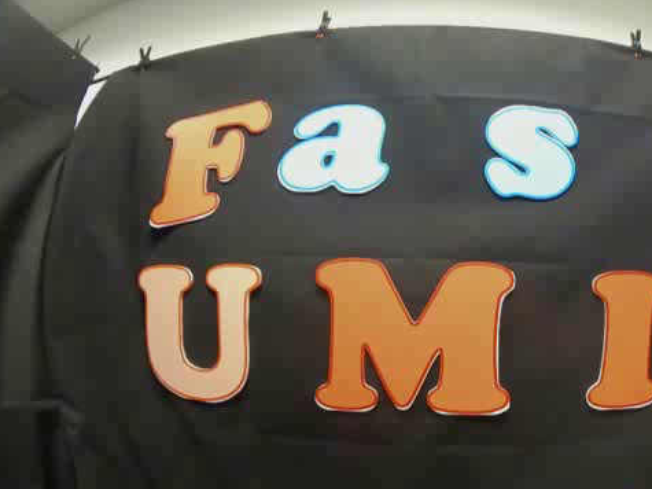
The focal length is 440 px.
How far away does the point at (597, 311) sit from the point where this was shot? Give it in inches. 24.3 in
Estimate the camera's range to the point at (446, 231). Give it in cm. 71.3 cm
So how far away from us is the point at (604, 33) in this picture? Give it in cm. 76.6 cm
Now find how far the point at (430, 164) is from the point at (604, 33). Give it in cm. 58.1 cm
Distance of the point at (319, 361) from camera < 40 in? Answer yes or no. Yes
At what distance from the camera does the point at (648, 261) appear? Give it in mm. 610 mm
